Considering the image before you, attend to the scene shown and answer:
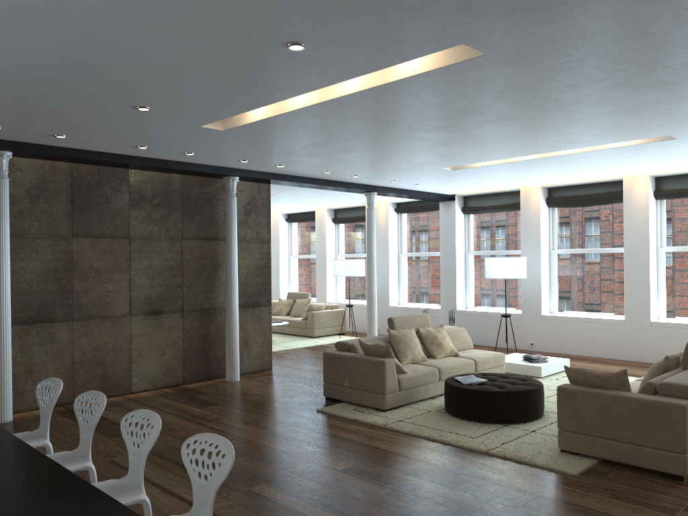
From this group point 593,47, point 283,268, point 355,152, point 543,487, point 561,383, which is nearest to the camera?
point 593,47

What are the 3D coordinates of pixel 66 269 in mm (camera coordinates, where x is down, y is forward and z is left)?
(140, 7112, 3316)

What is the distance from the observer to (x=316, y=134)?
20.2 ft

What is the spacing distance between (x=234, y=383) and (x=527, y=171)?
5.28 m

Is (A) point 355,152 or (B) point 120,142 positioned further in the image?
(A) point 355,152

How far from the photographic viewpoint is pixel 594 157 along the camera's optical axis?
776cm

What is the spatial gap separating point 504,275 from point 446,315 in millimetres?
2526

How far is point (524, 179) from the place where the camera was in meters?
9.75

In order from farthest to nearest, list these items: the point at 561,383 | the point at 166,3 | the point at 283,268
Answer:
the point at 283,268
the point at 561,383
the point at 166,3

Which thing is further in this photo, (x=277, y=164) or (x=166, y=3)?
(x=277, y=164)

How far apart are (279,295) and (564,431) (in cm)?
1163

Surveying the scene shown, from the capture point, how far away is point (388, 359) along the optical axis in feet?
21.7

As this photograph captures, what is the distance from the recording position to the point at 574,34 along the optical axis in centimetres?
350

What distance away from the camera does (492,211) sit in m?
11.8

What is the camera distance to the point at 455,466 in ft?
15.9

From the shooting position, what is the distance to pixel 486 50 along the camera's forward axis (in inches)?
148

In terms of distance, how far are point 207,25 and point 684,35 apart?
9.16 ft

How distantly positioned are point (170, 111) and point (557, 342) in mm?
8038

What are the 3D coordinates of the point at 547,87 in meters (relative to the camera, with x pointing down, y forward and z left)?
(-1.31, 4.58, -1.56)

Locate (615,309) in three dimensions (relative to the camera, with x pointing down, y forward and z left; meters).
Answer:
(0.88, 10.18, -4.64)

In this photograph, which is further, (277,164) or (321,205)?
(321,205)

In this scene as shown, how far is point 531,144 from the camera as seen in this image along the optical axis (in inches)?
270

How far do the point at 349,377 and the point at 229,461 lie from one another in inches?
167
